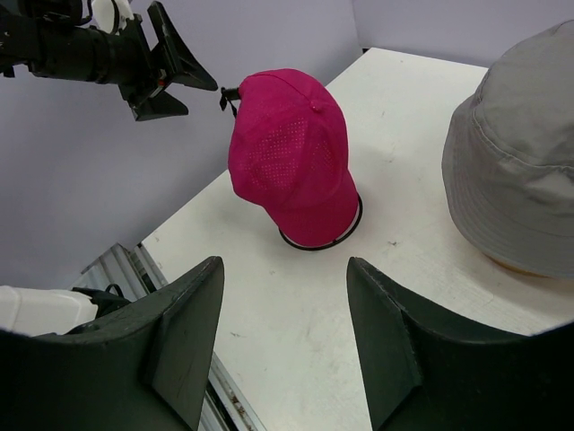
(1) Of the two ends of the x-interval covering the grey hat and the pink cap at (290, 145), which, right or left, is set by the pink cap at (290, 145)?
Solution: left
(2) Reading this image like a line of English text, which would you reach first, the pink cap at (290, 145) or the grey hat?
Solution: the pink cap
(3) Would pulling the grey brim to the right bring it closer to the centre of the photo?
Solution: no
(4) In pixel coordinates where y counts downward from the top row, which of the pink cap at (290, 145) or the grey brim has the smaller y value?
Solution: the pink cap
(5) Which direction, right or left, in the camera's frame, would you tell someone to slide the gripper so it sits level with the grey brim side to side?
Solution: right
